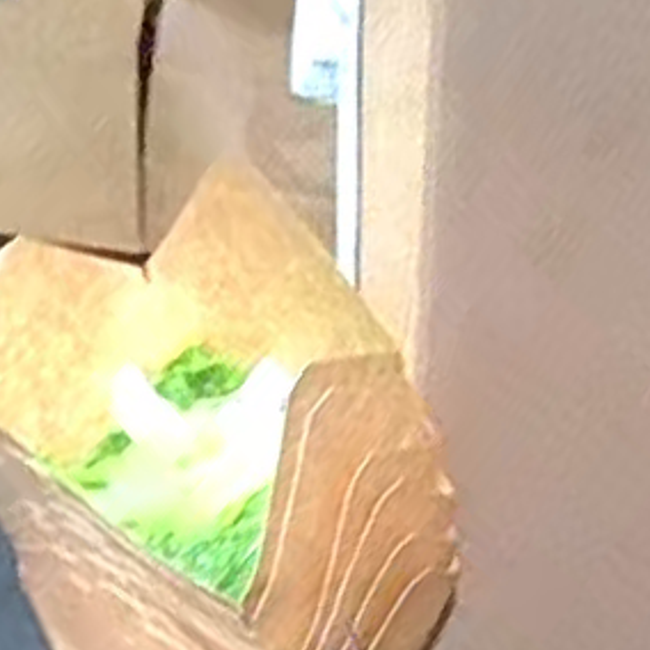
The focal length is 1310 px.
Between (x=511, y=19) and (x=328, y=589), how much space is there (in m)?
0.282

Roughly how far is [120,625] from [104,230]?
0.532 m

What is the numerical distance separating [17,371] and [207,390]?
0.105 metres

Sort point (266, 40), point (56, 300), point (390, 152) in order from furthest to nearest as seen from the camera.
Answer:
point (266, 40)
point (56, 300)
point (390, 152)

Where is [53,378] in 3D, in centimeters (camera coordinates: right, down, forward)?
(-13.4, 2.7, 66.2)

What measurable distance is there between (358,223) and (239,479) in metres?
0.134

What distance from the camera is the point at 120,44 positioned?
1019 mm

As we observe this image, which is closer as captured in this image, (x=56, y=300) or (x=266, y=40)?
(x=56, y=300)

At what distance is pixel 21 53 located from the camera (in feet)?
3.411

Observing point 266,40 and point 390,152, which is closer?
point 390,152

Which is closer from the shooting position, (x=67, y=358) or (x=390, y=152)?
(x=390, y=152)

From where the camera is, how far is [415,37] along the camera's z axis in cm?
55.3

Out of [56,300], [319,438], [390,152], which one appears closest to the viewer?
[319,438]

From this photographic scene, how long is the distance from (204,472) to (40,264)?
12.8 cm

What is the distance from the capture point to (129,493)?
2.092 feet

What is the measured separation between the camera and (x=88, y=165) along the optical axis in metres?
1.063

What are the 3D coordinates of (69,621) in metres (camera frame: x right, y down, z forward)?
(-0.126, 0.147, 0.654)

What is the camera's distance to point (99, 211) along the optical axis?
1.075 metres

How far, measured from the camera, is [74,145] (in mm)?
1062

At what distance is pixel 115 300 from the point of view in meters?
0.698

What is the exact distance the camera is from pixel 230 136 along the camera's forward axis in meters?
1.025

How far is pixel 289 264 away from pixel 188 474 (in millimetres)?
112

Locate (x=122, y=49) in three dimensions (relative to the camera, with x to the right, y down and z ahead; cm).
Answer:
(-15.3, -20.9, 102.0)
